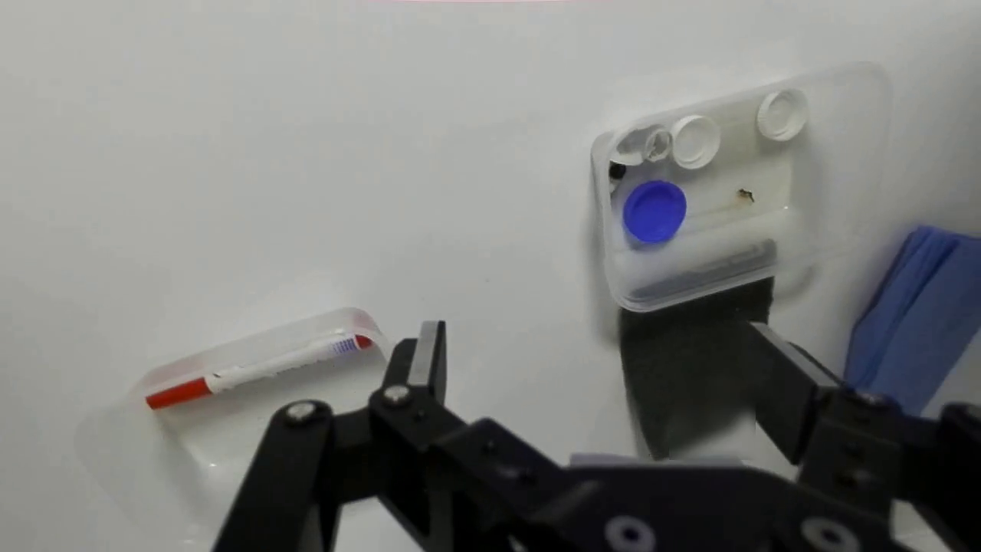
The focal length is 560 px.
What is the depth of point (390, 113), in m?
0.298
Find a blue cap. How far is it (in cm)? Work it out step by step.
Position in the image: (655, 205)
Edges: (640, 240), (668, 182)
Span in pixels = √((668 − 640)² + (240 − 182)²) = 64 px
Real span ≈ 3.9 cm
Distance = focal length × real span / span in pixels = 560 × 3.9 / 64 = 34.1 cm
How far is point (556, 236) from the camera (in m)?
0.351
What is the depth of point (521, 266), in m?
0.355
